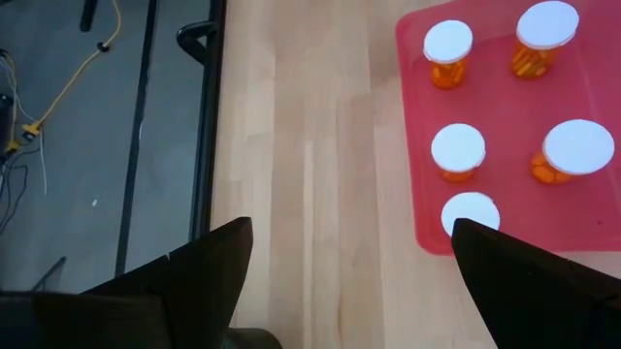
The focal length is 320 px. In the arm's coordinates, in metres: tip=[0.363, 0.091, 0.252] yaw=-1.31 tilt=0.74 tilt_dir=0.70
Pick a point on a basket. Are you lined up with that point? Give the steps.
Basket: pixel (417, 185)
Going straight down, the gripper lands at: (408, 262)
Gap right in the image ~ 0.018 m
Gap up in the image ~ 0.085 m
Image right, in the arm's axes = (cos(yaw), sin(yaw)) = (cos(-1.31), sin(-1.31)) = (0.258, -0.966)
Image up, in the arm's axes = (-sin(yaw), cos(yaw)) = (0.966, 0.258)
Move = gap right * image right + gap up * image up = 0.018 * (0.258, -0.966) + 0.085 * (0.966, 0.258) = (0.087, 0.005) m
Target = tip + move = (0.363, 0.091) + (0.087, 0.005) = (0.450, 0.096) m
Length of the move = sqrt(0.087**2 + 0.005**2) = 0.087 m
Lined up (within 0.02 m)? 0.087 >= 0.02, so no
